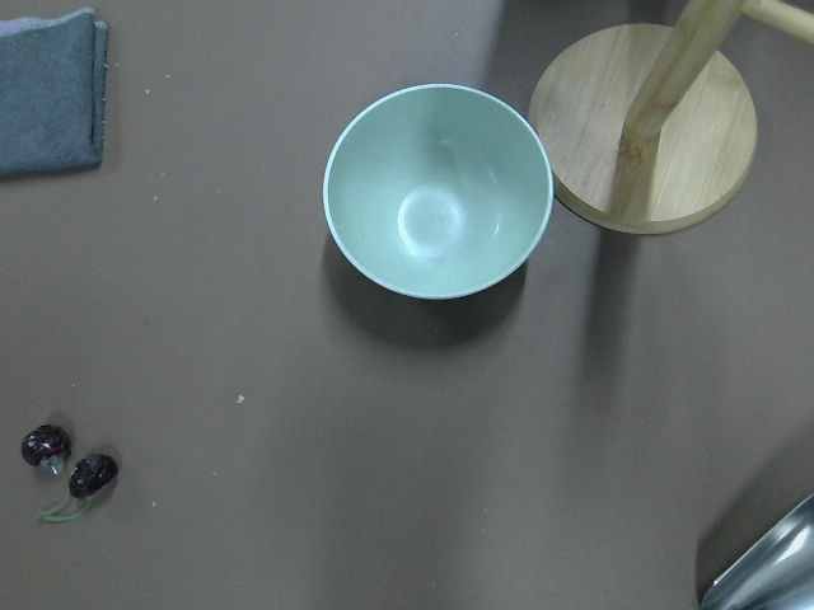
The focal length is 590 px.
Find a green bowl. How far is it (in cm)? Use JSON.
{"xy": [439, 189], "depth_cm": 39.1}
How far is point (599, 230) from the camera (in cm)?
38.8
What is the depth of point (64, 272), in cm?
40.7
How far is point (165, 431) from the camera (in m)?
0.380
